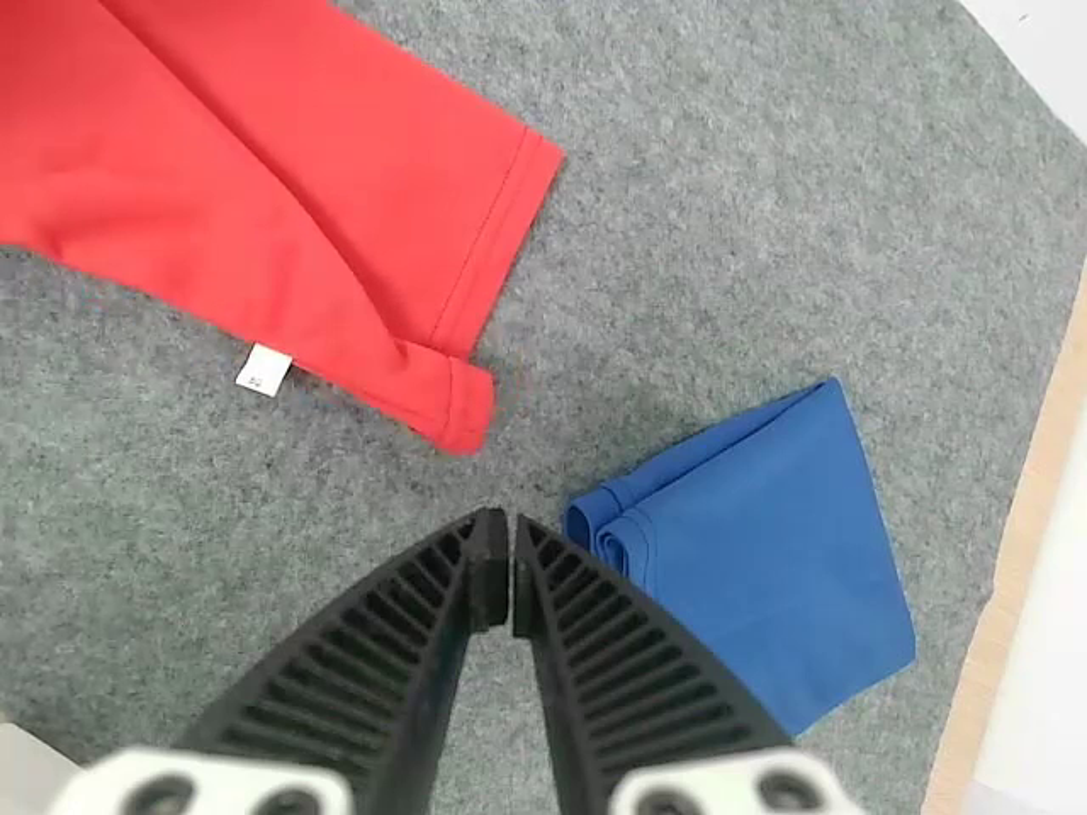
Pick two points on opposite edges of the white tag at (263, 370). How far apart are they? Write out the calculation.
Physical span ≈ 1.6 cm
Edge pixels: (254, 389), (274, 350)
Span in the image = √((274 - 254)² + (389 - 350)²) = 44 px
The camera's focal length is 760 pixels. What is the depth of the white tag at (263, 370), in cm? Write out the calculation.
Distance from the camera = focal length × physical span / span in the image = 760 × 1.6 / 44 = 27.6 cm
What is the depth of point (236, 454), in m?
0.28
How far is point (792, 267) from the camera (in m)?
0.40
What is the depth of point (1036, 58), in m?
0.47
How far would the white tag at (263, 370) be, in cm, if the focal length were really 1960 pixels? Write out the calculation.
Distance from the camera = focal length × physical span / span in the image = 1960 × 1.6 / 44 = 71.3 cm
